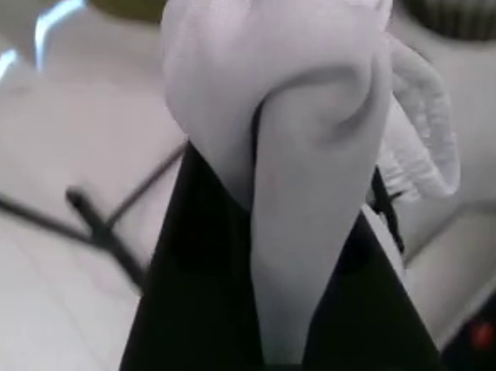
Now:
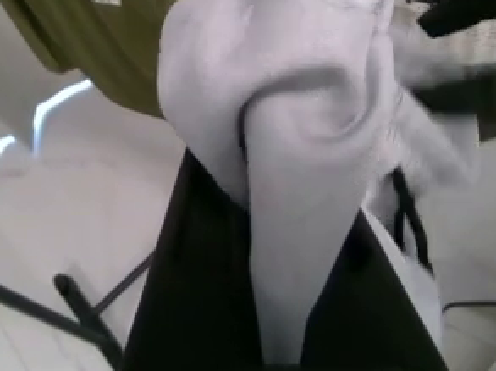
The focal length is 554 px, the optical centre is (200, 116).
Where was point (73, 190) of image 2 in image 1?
[80, 106]
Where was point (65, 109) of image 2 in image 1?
[66, 21]
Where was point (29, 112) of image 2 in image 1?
[30, 26]
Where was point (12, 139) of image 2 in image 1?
[14, 55]
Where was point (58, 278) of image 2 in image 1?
[69, 192]
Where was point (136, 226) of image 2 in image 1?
[144, 139]
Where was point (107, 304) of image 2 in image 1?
[119, 217]
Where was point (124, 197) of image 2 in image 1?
[131, 111]
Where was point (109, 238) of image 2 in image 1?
[118, 152]
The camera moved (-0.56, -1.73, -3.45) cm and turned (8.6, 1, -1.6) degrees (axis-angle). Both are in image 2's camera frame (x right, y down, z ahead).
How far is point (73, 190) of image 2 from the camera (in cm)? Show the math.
Match in image 1: (80, 106)
Lens distortion: small
With the camera's turn undone = (80, 106) rotated by (-8.6, -1, 1.6) degrees = (68, 186)
Disparity in x = 68 − 73 = -5 px, too small to triangulate
Depth ≈ 142.8 cm
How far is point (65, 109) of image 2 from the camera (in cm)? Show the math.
Match in image 1: (66, 21)
Lens distortion: small
With the camera's turn undone = (66, 21) rotated by (-8.6, -1, 1.6) degrees = (59, 101)
Disparity in y = 101 − 109 = -8 px, too small to triangulate
Depth ≈ 157.6 cm
